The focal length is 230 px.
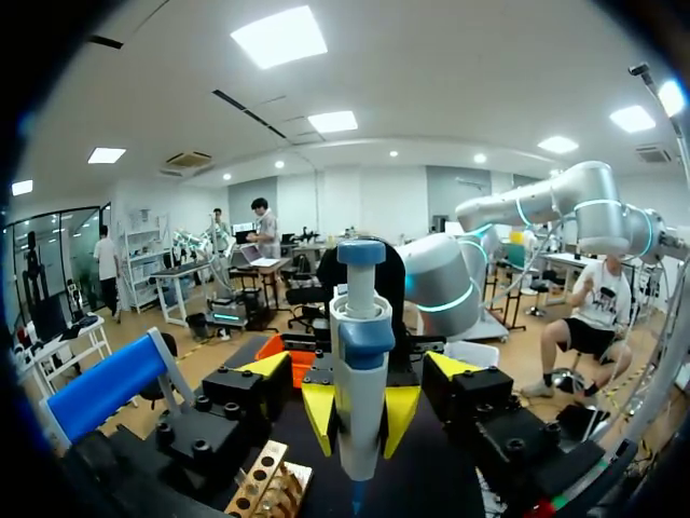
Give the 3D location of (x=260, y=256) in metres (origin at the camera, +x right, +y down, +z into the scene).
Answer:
(-1.243, -0.170, 2.811)

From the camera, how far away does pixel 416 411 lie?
1.481 ft

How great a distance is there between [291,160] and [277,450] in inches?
186.03

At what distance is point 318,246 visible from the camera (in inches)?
163.11

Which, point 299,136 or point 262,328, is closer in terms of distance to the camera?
point 262,328

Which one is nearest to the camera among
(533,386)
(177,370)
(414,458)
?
(177,370)

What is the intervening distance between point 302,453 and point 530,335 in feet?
8.75

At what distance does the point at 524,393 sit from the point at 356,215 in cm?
466.4

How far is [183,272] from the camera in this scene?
2.39 m

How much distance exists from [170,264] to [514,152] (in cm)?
726.9

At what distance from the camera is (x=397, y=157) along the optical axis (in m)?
4.27

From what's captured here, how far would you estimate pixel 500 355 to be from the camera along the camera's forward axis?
1.72 meters

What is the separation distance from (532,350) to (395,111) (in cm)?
321.6

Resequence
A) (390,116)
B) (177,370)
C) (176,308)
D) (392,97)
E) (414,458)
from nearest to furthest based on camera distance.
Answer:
(177,370) < (414,458) < (392,97) < (390,116) < (176,308)

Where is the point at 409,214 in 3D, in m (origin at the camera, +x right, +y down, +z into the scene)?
(1.244, -1.281, 5.123)

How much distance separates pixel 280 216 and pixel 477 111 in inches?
193.27

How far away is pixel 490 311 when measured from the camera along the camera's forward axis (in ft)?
8.82

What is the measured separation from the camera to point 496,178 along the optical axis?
468.4 centimetres

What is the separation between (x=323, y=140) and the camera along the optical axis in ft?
11.30

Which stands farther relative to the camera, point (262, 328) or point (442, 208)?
point (442, 208)

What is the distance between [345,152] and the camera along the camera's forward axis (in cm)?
394.3

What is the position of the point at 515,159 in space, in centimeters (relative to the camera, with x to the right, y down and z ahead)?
(321.7, -221.3, 337.0)

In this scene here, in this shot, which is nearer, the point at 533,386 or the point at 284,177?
the point at 533,386
